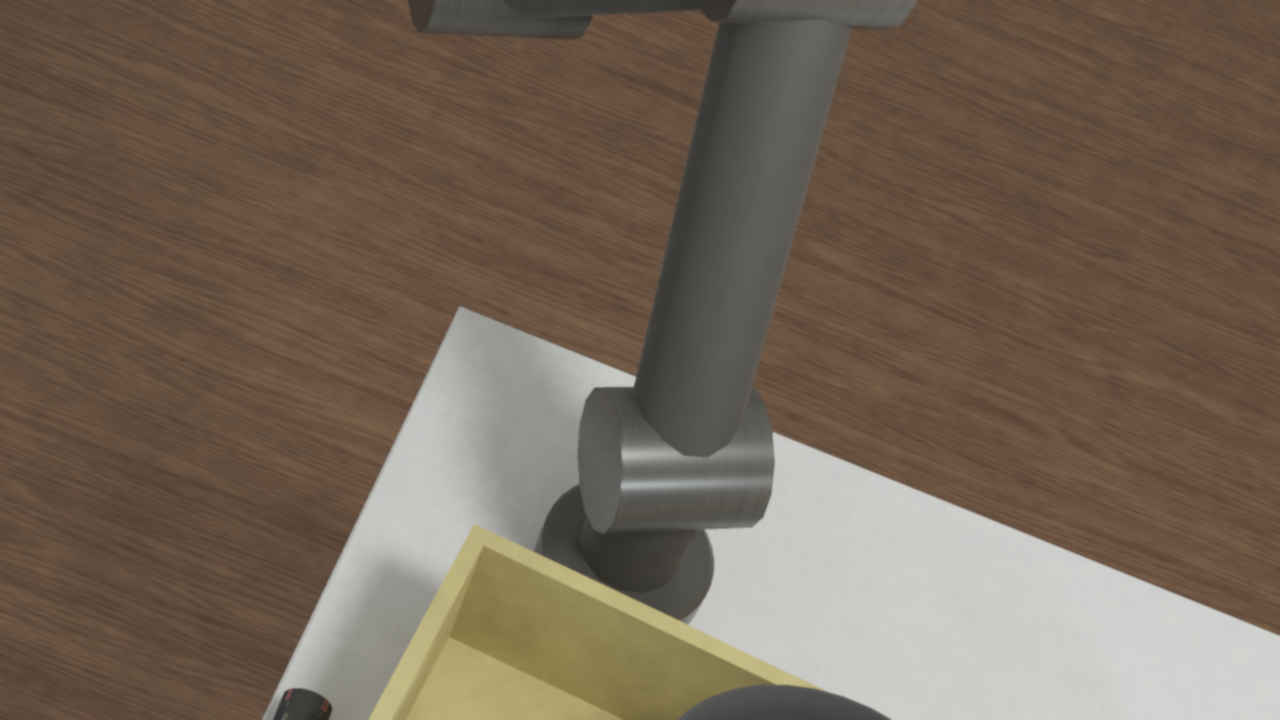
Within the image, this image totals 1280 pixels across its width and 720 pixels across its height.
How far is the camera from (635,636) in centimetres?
123.6

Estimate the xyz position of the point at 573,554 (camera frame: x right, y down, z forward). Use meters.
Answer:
(-0.045, 0.133, 1.341)

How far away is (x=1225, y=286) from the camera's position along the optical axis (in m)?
3.060

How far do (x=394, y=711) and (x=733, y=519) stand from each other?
0.837 feet

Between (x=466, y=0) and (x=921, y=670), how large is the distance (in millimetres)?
574

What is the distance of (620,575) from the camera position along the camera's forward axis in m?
1.321

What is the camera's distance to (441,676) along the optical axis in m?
1.294

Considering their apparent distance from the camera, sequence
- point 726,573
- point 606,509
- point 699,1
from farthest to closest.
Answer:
point 726,573
point 606,509
point 699,1

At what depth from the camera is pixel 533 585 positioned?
1236mm

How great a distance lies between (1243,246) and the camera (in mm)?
3129

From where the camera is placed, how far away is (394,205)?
2.715 m

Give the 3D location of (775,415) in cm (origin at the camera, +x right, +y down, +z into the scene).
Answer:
(18.4, 7.5, 266.5)

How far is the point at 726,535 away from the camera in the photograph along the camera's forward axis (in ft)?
4.683

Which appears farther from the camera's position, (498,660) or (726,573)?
(726,573)

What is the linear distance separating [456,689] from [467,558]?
4.78 inches

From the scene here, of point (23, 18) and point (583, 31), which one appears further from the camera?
point (23, 18)

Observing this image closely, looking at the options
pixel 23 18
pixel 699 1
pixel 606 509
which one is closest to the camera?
pixel 699 1

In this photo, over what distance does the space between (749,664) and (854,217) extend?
5.839ft

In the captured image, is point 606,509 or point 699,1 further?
point 606,509

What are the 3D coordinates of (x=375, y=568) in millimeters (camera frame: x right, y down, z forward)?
(-180, 142, 1334)

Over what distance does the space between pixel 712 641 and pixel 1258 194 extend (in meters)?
2.259

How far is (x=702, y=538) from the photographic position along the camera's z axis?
1377mm

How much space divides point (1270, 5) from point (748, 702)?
2.757 metres
